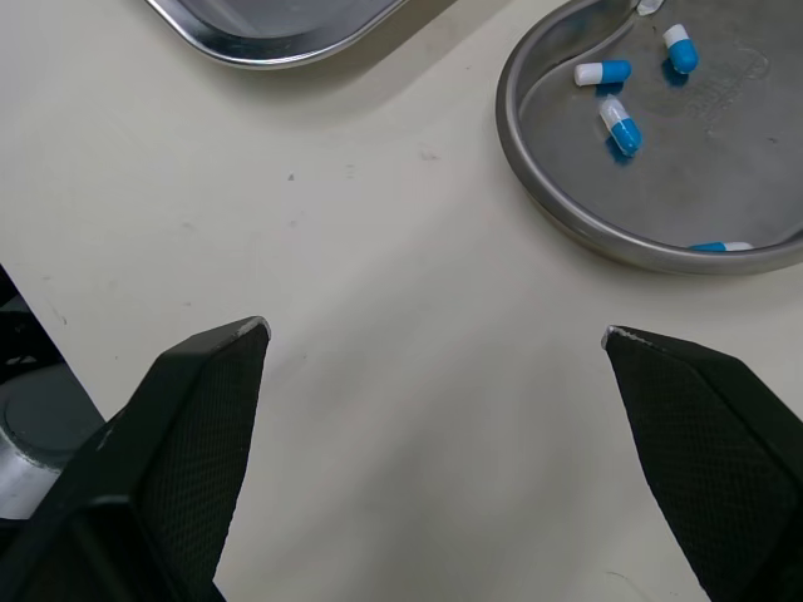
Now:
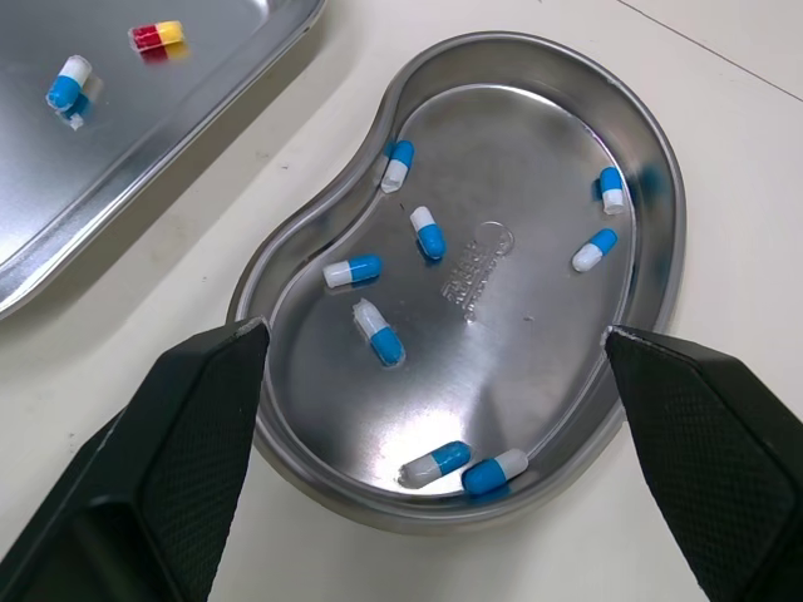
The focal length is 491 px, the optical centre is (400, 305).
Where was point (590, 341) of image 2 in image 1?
out of view
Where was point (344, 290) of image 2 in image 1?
[589, 91]
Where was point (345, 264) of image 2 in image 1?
[598, 64]
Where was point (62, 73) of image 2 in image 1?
out of view
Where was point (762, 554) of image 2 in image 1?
on the gripper
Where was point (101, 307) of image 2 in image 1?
[384, 80]
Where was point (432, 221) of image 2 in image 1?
[686, 37]
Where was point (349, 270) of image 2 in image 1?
[601, 70]
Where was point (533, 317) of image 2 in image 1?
[780, 140]
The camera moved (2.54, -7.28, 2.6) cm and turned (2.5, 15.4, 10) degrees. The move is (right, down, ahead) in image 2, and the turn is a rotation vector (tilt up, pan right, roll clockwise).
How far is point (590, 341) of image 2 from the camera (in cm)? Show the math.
Same point in image 1: out of view, so can't triangulate
Depth by eye ≈ 17.2 cm
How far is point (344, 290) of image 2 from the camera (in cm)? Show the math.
Same point in image 1: (589, 91)
Lens distortion: small
Corrected for the turn = (589, 91) rotated by (-2.5, -15.4, -10) degrees = (413, 110)
Disparity in y = 110 - 290 = -180 px
Pixels from centre = 110 - 305 = -195 px
Depth = (focal length * move down - pixels from centre * move ahead) / disparity = (491 * (-7.28) - (-195) * 2.6) / (-180) = (-3574.48 - (-507)) / (-180) = -3067.48 / (-180) = 17.0 cm
